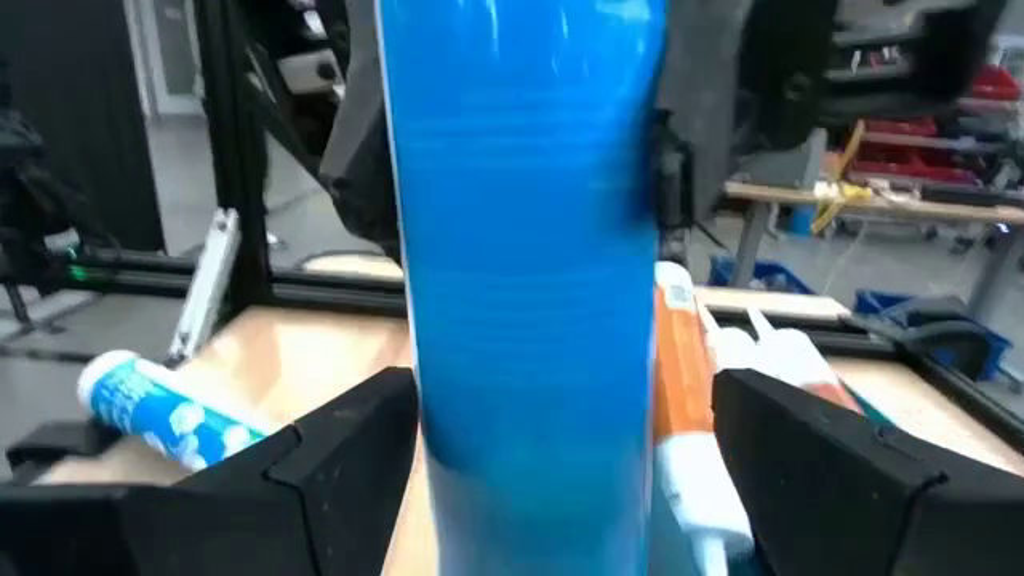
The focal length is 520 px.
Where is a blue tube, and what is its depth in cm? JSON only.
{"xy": [520, 74], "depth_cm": 7.0}
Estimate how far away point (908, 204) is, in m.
1.916
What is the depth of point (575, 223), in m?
0.078
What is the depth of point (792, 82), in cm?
11.6
